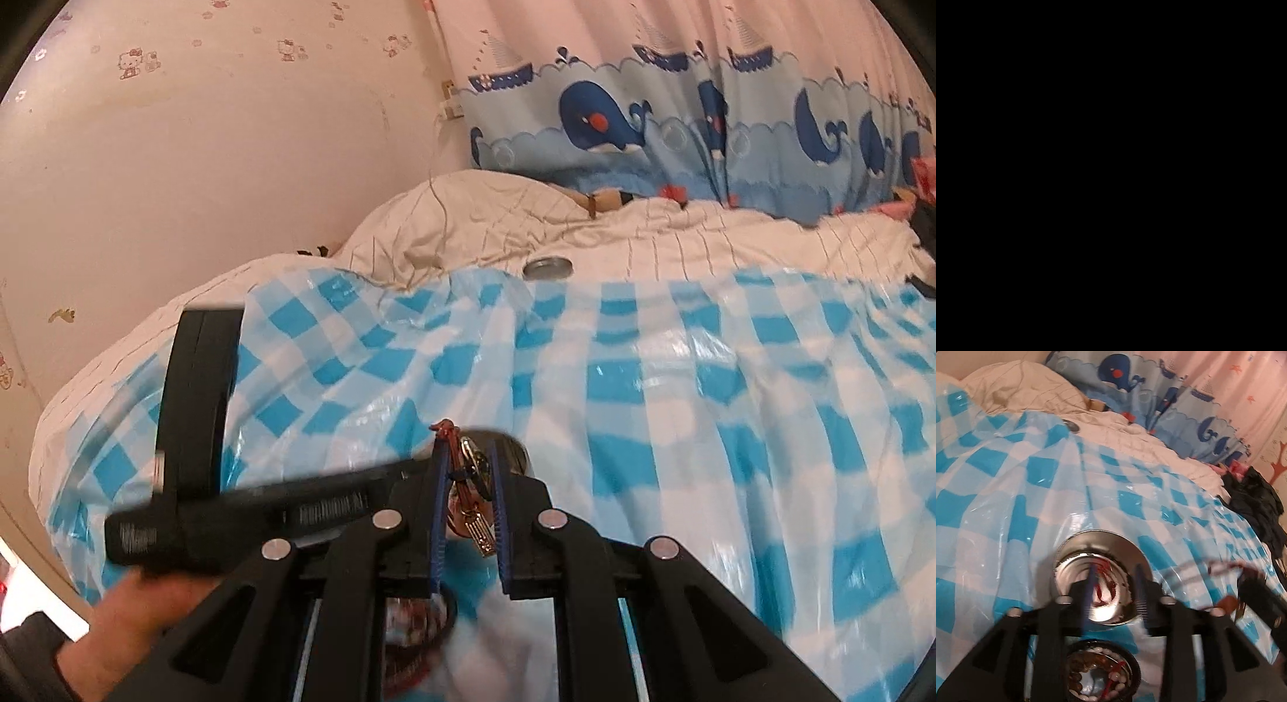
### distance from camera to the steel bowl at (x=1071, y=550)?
Around 170 millimetres.

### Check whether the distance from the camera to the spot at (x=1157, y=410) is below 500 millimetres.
No.

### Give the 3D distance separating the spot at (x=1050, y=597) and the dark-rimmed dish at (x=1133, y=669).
Around 110 millimetres.

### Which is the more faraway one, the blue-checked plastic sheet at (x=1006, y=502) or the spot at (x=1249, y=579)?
The blue-checked plastic sheet at (x=1006, y=502).

